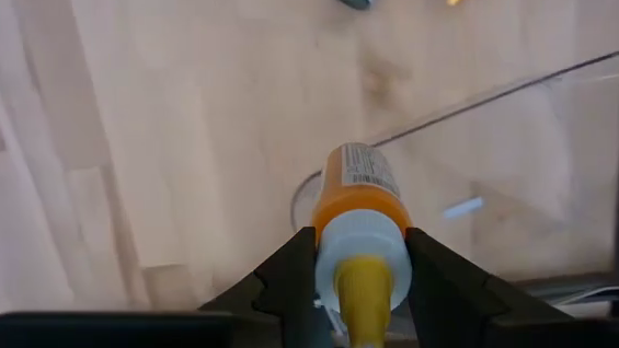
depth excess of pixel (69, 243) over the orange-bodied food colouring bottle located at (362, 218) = 25.6cm
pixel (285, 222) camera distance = 33.9cm
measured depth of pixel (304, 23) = 30.3cm
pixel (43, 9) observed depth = 30.9cm
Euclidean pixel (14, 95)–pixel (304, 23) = 26.4cm
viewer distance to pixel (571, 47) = 29.8cm
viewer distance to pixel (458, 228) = 33.4cm
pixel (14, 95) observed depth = 32.5cm
